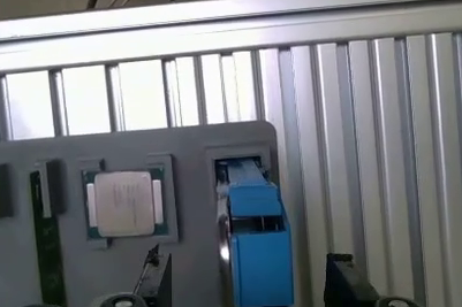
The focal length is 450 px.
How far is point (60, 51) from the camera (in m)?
0.310
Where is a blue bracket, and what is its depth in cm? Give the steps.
Position in the image: (260, 228)
Edge pixels: (231, 236), (290, 230)
Size in pixels = sqrt((290 - 231)^2 + (236 - 230)^2) = 59 px
True size: about 2.0 cm
Depth = focal length * true size / size in pixels = 450 * 2.0 / 59 = 15.3 cm
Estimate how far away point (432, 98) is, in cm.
31.2
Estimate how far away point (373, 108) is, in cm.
31.1
